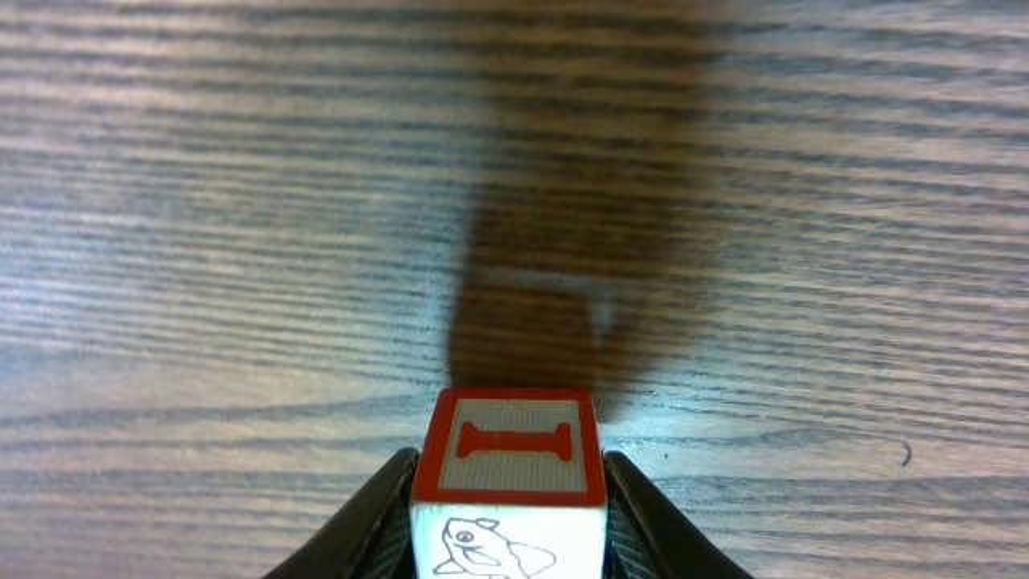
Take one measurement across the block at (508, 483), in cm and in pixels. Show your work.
Physical size ≈ 3.0 cm
Opposite edges: (414, 483), (603, 483)
Size in pixels = 603 − 414 = 189 px
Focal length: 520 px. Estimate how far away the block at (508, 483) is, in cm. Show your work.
Depth = focal length × physical size / size in pixels = 520 × 3.0 / 189 = 8.3 cm
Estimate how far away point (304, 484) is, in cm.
13.0
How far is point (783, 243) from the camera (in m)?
0.08
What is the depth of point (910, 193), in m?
0.08
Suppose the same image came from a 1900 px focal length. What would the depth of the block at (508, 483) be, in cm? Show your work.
Depth = focal length × physical size / size in pixels = 1900 × 3.0 / 189 = 30.2 cm
